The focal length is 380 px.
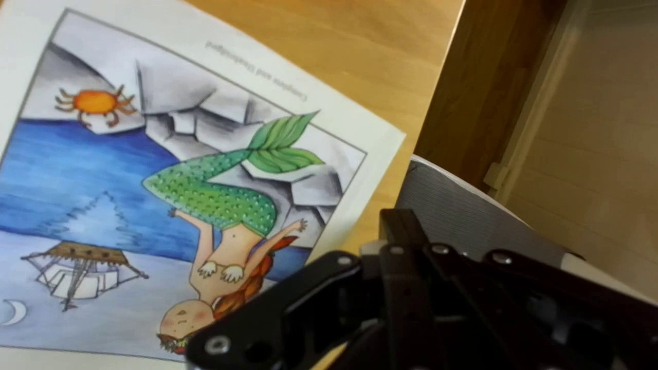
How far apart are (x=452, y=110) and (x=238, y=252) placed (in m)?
1.041

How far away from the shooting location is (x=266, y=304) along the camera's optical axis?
0.098 metres

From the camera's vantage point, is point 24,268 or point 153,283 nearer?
point 24,268

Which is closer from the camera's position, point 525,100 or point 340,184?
point 340,184

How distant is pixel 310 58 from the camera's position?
0.179m

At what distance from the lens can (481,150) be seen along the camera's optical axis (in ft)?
3.818

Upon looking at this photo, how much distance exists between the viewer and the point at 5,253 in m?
0.112

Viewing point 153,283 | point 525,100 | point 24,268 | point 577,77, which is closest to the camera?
point 24,268

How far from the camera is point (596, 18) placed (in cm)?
94.2

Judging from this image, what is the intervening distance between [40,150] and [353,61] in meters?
0.132

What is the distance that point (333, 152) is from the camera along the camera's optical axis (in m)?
0.145

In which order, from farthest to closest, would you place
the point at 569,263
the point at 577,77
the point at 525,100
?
the point at 525,100
the point at 577,77
the point at 569,263

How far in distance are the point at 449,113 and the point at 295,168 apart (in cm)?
102.5

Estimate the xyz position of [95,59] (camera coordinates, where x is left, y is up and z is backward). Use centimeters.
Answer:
(6.2, 3.3, -9.9)

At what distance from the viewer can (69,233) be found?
118mm

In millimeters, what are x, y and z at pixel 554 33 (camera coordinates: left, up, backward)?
(-628, 431, -1060)

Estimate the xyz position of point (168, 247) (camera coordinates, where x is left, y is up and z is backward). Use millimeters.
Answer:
(58, -22, -134)

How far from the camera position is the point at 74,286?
12.6 centimetres

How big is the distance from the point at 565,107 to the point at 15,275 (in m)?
1.142

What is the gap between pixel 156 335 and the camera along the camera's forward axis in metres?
0.147

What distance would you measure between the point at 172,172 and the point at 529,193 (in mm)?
1093

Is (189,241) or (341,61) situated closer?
(189,241)

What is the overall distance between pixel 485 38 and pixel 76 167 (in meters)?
1.116
